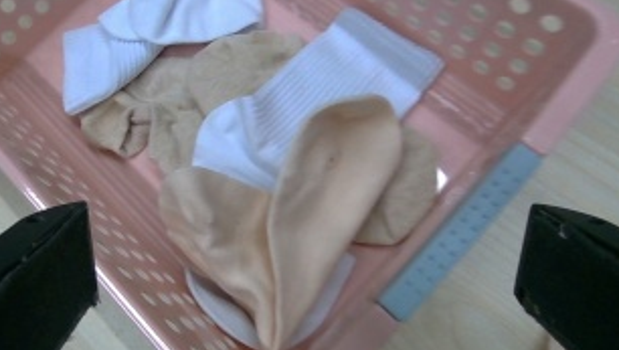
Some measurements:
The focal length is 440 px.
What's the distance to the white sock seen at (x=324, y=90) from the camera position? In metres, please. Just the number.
0.25
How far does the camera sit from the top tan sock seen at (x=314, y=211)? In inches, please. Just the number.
8
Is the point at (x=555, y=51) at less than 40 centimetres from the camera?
yes
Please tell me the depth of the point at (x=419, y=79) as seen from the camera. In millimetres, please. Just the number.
258
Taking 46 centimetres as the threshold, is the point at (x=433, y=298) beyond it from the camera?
no
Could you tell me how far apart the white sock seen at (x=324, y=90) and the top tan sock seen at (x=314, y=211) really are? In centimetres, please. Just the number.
8
